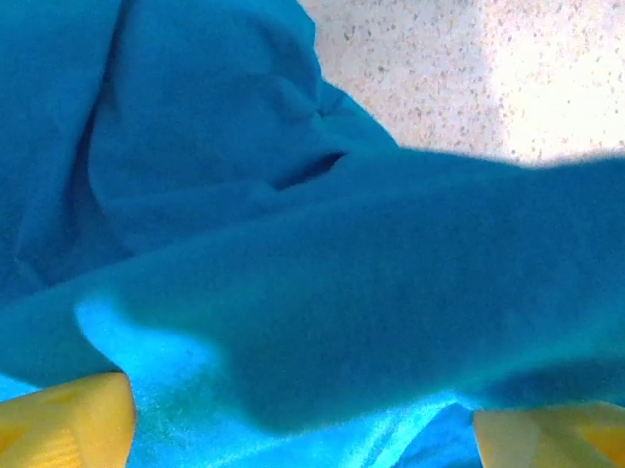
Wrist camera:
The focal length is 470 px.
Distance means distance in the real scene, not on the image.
The distance separating the point at (23, 439) and the point at (216, 215) is roughly 14.7cm.
The distance separating the point at (531, 140) and the point at (603, 23) is roughly 12.0cm.
Looking through the camera, the point at (545, 100) is about 31.9cm away.
From the look of it, the point at (205, 454) is 8.7cm from the camera.
